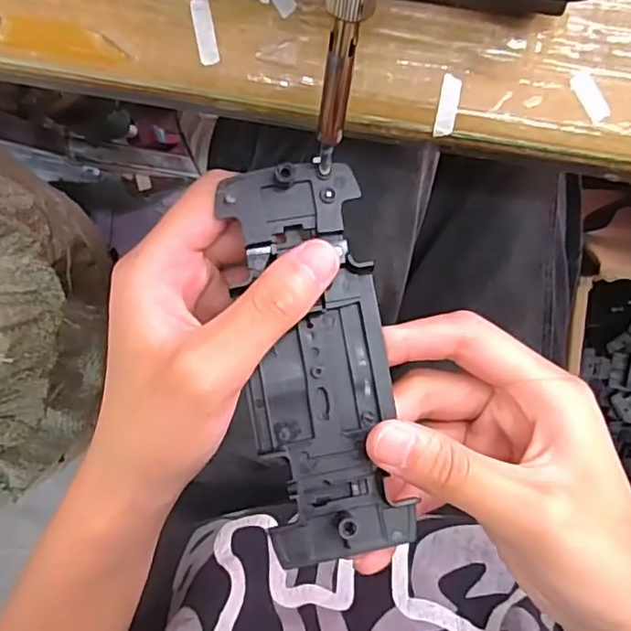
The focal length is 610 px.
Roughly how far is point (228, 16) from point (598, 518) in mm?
193

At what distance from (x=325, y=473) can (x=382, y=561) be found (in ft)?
0.12

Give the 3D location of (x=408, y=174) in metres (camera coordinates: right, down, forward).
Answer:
(0.053, -0.081, 0.349)

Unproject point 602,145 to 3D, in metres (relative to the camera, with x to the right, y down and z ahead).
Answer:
(0.095, -0.056, 0.201)

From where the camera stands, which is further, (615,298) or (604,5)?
(615,298)

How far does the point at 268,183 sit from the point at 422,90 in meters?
0.06

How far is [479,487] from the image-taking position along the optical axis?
180mm

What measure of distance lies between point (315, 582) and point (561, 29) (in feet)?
0.88

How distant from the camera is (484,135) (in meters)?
0.20

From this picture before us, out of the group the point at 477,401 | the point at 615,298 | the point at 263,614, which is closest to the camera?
the point at 477,401

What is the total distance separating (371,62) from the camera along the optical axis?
196mm

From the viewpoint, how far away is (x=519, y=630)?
11.70 inches

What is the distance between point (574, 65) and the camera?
19.5cm

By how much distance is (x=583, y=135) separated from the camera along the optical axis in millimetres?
200

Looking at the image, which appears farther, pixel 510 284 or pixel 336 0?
pixel 510 284

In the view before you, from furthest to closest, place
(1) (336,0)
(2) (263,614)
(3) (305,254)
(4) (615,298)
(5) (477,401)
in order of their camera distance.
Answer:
(4) (615,298)
(2) (263,614)
(5) (477,401)
(3) (305,254)
(1) (336,0)

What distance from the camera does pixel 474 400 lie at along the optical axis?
0.21 metres

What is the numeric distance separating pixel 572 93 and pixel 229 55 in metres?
0.11

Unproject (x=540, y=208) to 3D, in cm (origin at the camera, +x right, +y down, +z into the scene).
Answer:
(16.3, -7.8, 44.0)

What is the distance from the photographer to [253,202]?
0.20 meters

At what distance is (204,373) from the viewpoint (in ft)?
0.57

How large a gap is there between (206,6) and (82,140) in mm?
687

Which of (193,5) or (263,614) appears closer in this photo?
(193,5)
